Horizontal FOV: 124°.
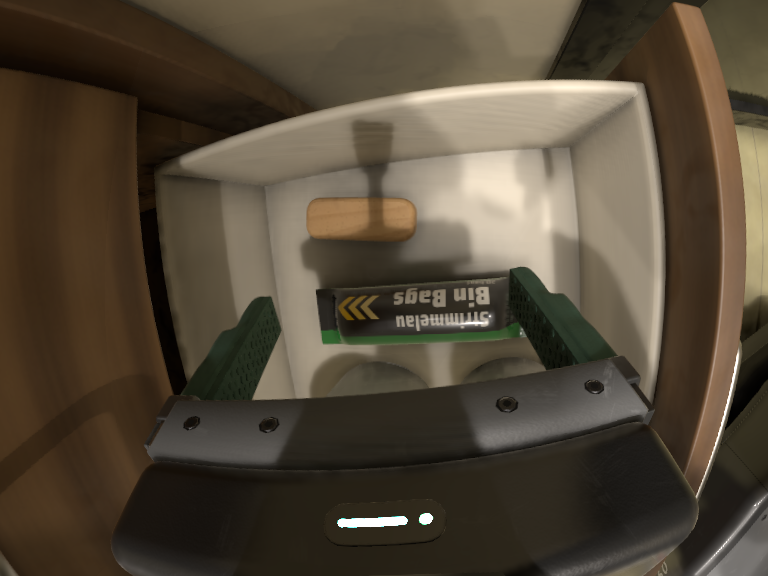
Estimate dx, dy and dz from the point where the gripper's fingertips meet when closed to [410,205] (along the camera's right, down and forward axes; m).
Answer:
(0.018, -0.071, 0.113)

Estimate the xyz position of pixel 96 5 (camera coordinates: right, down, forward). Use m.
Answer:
(-0.120, -0.118, 0.079)

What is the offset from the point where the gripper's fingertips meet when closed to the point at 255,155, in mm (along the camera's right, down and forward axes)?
(-89, -94, 52)

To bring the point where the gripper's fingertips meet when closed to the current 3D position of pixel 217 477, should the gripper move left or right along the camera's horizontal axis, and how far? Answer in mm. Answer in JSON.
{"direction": "left", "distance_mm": 35}

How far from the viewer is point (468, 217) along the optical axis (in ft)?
0.98

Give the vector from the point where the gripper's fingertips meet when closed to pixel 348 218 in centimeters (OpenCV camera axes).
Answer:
(-3.3, -6.3, 12.6)

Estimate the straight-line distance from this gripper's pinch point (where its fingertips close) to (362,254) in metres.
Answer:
0.17

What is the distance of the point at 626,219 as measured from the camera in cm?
17.3

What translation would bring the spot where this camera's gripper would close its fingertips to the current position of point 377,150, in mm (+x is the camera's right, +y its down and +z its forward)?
(-8, -109, 90)

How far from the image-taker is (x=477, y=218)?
0.973ft

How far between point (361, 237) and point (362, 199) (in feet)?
0.10

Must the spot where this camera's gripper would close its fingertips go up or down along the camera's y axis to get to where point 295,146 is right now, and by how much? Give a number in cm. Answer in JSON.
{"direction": "up", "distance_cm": 9.7}

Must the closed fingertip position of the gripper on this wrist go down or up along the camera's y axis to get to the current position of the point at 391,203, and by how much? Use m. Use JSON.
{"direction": "up", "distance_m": 0.073}

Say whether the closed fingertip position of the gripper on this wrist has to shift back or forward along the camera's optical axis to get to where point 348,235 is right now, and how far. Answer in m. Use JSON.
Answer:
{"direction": "forward", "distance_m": 0.128}

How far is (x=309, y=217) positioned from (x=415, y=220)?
3.58 inches

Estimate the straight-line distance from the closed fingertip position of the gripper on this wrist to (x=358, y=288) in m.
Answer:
0.14

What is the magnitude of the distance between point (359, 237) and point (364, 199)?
0.104 feet

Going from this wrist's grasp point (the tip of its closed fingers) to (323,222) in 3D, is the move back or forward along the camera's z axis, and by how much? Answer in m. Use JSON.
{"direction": "forward", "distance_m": 0.132}

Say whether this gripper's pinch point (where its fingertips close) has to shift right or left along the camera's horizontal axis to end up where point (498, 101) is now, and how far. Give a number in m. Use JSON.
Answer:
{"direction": "right", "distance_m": 0.055}

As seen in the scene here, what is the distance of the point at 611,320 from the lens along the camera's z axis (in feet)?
0.69
